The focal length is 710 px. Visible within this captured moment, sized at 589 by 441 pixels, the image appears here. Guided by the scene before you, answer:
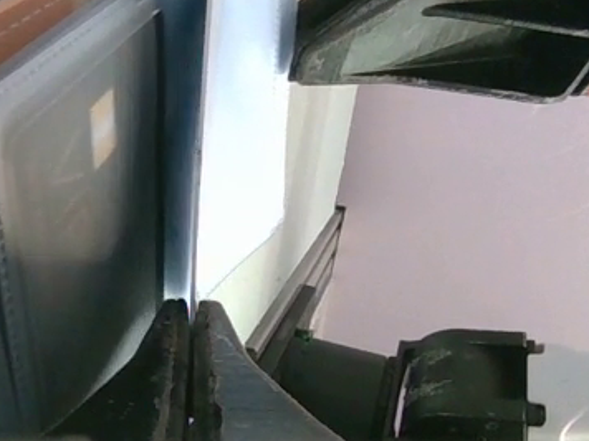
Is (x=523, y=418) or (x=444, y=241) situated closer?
(x=523, y=418)

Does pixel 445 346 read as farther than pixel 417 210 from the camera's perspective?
No

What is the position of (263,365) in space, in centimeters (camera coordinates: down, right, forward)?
(8.0, -1.8, 39.0)

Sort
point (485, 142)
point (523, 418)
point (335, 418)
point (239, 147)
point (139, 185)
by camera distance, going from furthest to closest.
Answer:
1. point (485, 142)
2. point (335, 418)
3. point (523, 418)
4. point (239, 147)
5. point (139, 185)

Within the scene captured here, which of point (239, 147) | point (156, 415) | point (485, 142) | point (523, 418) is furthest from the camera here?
point (485, 142)

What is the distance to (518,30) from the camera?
0.211 meters

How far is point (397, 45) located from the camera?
19.7 centimetres

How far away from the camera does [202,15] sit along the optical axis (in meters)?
0.141

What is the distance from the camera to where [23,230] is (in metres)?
0.093

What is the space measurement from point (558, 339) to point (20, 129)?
71.5cm

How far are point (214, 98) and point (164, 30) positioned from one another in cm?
3.1

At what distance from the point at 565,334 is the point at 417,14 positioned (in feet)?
1.986

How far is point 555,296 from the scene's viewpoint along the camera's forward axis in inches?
28.34

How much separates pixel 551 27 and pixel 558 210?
21.02 inches

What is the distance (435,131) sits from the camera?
70.7 centimetres

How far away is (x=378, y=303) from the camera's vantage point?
2.488 feet

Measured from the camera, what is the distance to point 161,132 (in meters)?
0.139

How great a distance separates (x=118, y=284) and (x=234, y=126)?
0.203ft

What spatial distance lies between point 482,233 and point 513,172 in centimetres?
6.5

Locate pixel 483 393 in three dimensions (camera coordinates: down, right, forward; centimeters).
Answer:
(9.3, 10.0, 39.6)

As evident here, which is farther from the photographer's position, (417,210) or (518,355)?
(417,210)

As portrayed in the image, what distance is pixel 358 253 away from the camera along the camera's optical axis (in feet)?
2.462

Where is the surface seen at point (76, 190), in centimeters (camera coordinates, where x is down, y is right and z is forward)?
(-0.5, -3.4, 10.7)
